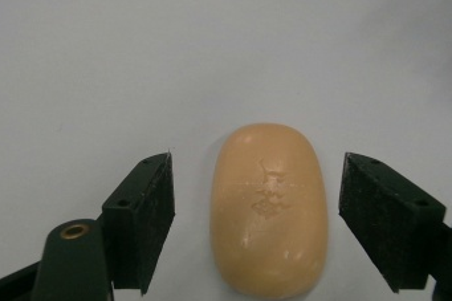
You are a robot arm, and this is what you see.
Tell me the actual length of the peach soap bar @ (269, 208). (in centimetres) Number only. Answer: 8.6
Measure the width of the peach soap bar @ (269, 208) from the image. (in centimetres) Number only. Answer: 5.5
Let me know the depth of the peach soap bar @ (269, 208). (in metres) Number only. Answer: 0.133
